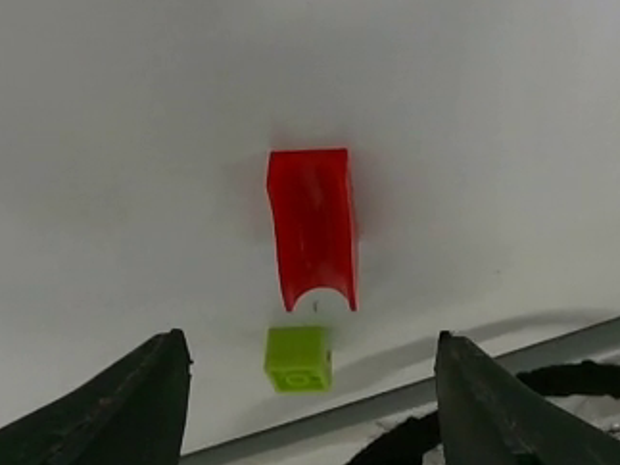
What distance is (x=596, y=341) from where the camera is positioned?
201 mm

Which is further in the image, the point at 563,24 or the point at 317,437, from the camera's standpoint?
the point at 317,437

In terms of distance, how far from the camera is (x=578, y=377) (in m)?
0.180

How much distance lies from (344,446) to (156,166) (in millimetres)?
140

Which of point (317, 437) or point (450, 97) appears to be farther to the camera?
point (317, 437)

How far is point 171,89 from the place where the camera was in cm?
14.1

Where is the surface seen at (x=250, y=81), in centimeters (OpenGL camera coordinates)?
(-1.1, 2.7, -13.8)

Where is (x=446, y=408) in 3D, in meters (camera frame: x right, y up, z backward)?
(0.024, -0.031, -0.132)

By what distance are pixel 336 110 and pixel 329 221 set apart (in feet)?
0.081

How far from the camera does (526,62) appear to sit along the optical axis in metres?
0.130

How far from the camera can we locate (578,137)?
5.63 inches

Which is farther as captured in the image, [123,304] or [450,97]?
[123,304]

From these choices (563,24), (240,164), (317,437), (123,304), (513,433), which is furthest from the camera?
(317,437)

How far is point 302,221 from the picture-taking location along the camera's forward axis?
15.6cm

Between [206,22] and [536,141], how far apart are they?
2.60 inches

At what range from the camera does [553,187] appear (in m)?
0.155

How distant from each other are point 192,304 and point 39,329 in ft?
0.165

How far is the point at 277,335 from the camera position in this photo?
0.209m

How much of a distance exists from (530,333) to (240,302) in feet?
0.262

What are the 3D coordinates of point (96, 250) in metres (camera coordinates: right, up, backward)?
(-0.052, -0.005, -0.185)

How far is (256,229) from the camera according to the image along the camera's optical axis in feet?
0.570

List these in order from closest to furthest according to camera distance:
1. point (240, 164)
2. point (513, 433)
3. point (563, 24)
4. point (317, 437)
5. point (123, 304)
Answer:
point (513, 433)
point (563, 24)
point (240, 164)
point (123, 304)
point (317, 437)

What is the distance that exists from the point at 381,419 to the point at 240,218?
10.4cm
